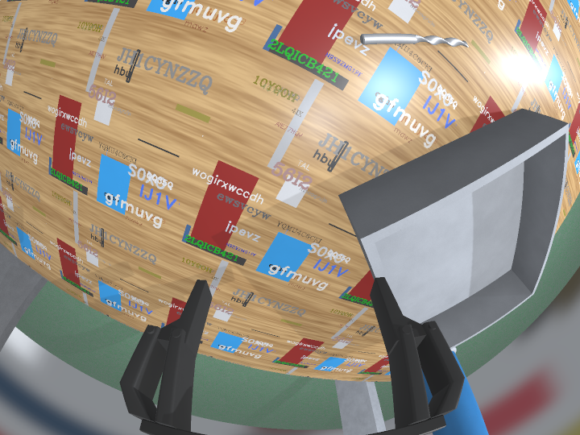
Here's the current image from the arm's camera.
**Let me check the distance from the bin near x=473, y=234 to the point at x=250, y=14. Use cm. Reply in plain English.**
I get 26 cm.

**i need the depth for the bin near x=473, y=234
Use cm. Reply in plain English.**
The camera is 19 cm from the bin near x=473, y=234.

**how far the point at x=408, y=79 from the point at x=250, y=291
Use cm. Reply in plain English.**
I get 21 cm.

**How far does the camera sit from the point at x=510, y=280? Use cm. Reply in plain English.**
I'd say 22 cm.

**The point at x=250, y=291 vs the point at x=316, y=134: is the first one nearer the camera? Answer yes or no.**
No

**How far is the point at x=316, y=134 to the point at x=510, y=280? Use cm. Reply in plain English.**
Roughly 31 cm in a straight line.

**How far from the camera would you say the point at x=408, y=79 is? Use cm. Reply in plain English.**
I'd say 13 cm.

